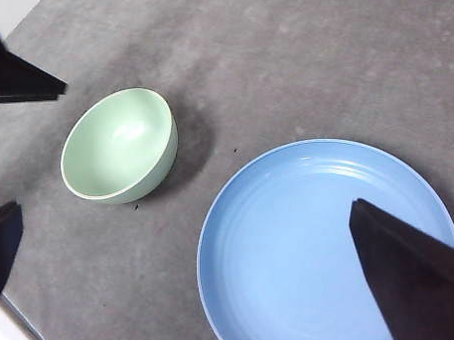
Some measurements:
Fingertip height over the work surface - 27.4 cm
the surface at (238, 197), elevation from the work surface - 1.5 cm
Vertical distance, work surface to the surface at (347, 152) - 1.5 cm
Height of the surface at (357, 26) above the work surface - 0.0 cm
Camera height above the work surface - 37.9 cm
